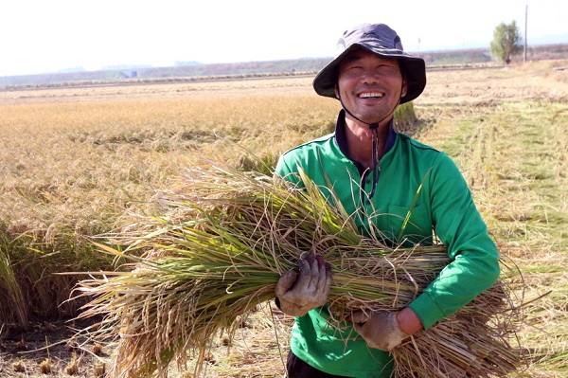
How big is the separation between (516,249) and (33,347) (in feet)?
10.6

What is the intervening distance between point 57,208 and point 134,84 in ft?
215

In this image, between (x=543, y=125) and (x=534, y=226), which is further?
(x=543, y=125)

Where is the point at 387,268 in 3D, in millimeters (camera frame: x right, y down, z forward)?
(296, 227, 1858)

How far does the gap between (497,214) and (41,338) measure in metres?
3.83

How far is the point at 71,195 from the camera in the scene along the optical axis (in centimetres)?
476

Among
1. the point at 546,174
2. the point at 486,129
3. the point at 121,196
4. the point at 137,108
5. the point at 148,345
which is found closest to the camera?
the point at 148,345

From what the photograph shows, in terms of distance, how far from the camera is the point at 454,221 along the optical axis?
1760 millimetres

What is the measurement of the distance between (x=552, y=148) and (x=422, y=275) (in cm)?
838

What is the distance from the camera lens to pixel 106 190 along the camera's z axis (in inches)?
206

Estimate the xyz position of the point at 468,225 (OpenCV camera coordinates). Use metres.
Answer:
(0.49, 0.10, 1.74)

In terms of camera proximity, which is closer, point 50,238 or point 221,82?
point 50,238

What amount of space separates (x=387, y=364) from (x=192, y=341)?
0.57m

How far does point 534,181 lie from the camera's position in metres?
7.15

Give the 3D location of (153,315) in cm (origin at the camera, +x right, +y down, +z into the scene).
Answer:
(-35, 34, 175)

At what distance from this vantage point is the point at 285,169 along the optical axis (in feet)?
6.66

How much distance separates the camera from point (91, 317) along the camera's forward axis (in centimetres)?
408

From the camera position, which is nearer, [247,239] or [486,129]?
[247,239]

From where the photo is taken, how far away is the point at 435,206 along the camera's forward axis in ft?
5.97

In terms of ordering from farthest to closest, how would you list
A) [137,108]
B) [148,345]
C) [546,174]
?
[137,108], [546,174], [148,345]

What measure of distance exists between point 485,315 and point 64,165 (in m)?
6.14

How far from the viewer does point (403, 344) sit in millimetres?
1842

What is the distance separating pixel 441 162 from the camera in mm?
1820
